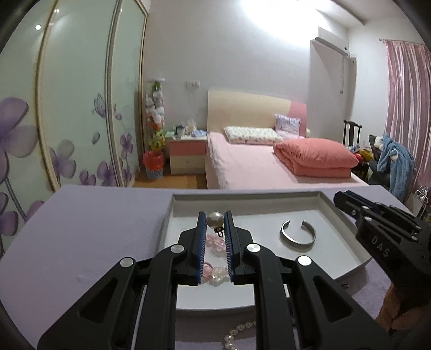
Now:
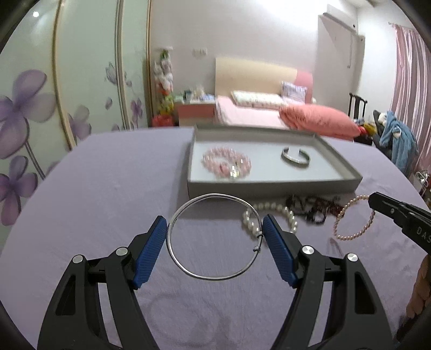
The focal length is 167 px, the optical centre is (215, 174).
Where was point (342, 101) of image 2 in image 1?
[336, 128]
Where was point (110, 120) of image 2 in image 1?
[97, 156]
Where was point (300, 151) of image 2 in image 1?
[303, 223]
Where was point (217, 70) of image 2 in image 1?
[210, 104]
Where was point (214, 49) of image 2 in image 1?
[206, 82]
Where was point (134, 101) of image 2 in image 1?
[124, 136]
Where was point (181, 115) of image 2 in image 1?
[172, 152]
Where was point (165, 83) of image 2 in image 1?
[156, 116]
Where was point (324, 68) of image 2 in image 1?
[317, 96]
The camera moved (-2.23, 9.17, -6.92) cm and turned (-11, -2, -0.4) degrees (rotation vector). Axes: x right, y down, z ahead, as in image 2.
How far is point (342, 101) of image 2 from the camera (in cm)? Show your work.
Match in image 1: (336, 128)
Lens distortion: too large to triangulate
Depth by eye ≈ 208.1 cm
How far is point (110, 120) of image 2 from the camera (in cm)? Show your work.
Match in image 1: (97, 156)
Lens distortion: too large to triangulate
Depth by eye ≈ 108.9 cm
